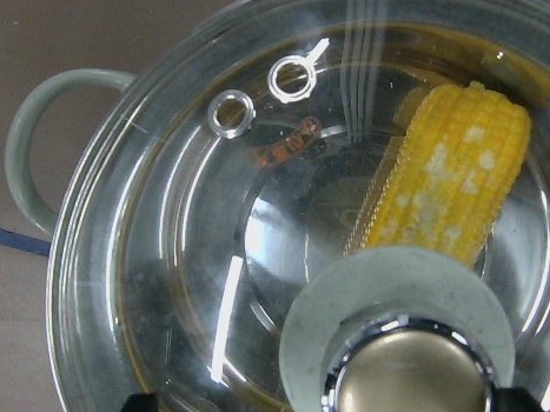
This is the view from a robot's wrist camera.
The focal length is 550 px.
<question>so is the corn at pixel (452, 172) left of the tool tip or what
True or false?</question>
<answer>false</answer>
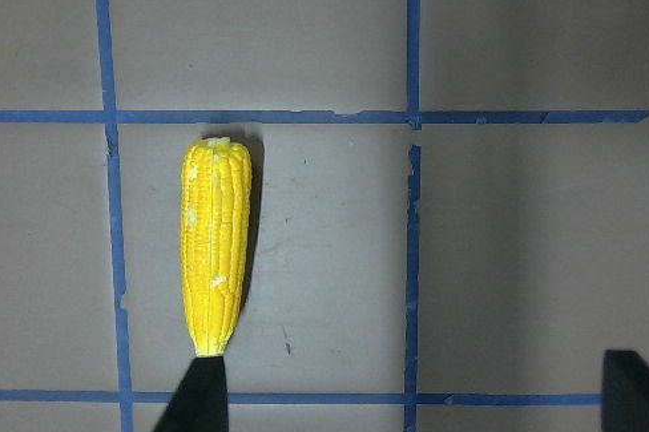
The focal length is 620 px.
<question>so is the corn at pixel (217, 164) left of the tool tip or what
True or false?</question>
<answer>true</answer>
